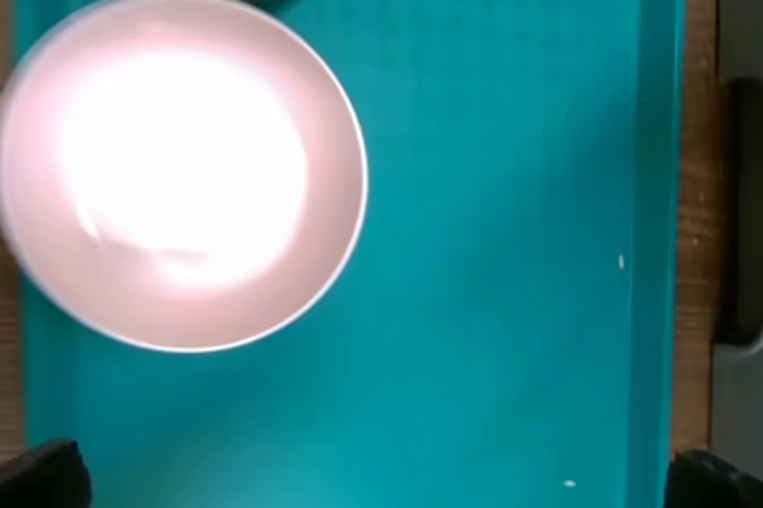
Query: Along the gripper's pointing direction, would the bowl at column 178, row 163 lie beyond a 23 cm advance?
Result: no
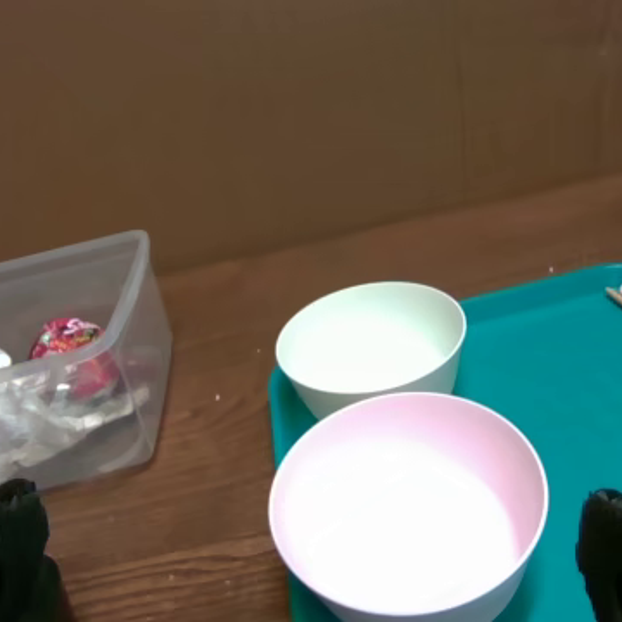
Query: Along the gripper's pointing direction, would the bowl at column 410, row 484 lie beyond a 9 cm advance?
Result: yes
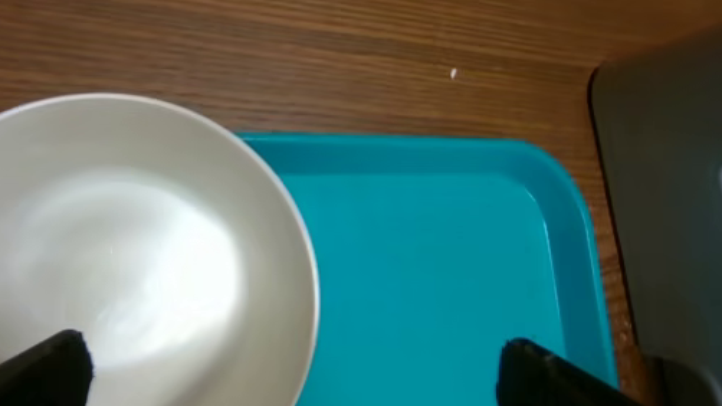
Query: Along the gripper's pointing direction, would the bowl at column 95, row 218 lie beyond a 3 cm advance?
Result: yes
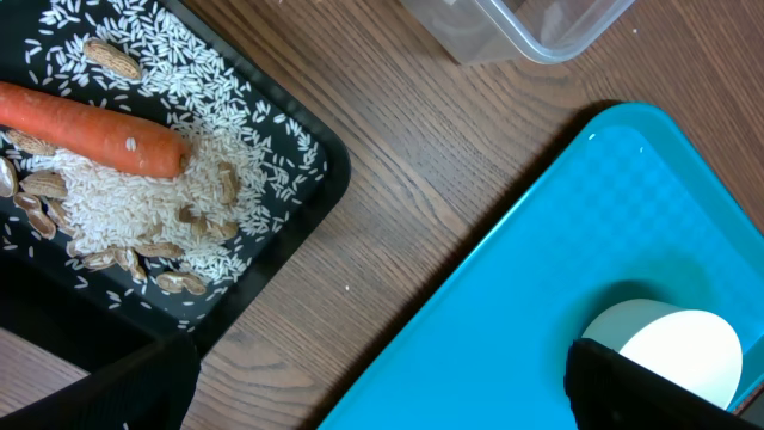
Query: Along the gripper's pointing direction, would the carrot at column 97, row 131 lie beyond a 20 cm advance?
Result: no
